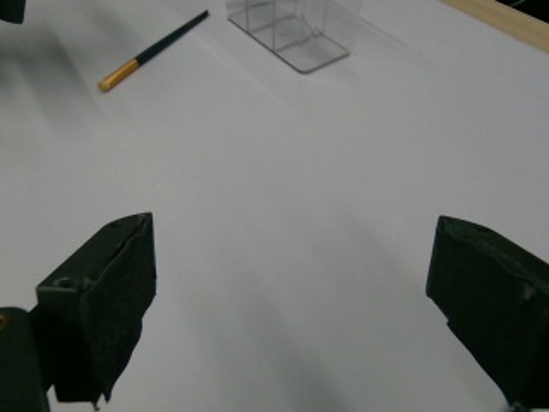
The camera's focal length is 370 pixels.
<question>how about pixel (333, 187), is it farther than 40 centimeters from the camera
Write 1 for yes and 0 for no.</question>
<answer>0</answer>
